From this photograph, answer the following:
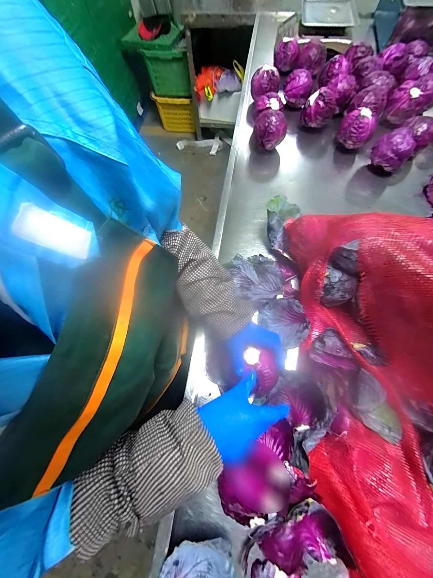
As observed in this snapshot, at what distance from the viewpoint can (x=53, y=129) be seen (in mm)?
142

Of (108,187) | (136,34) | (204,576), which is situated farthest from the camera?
(136,34)

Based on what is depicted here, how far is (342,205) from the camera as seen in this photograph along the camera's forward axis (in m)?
0.646

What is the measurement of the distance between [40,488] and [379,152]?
38.19 inches

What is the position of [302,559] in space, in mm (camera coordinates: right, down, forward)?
(137, 431, 343)

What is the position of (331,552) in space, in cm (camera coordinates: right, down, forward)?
(18.2, 41.7, 34.0)

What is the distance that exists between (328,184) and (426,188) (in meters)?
0.271

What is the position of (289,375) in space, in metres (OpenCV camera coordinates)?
(0.152, 0.182, 0.452)

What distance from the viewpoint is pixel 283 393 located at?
0.443 metres

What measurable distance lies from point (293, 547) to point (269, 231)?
609 mm

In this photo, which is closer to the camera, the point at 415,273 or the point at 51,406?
the point at 51,406

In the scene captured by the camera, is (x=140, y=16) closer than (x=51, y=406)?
No

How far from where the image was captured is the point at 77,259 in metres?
0.155

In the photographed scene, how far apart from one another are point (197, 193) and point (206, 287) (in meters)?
1.612

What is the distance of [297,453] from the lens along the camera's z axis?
37.6 centimetres

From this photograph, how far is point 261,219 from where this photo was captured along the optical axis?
0.651m

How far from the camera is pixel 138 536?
909 millimetres

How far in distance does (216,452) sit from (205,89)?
6.832 ft

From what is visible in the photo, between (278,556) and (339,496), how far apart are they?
13.2cm

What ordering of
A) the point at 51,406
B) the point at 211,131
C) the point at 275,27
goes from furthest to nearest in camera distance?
the point at 211,131 → the point at 275,27 → the point at 51,406

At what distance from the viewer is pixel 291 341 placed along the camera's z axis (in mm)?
479

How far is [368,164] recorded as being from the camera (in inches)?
28.27
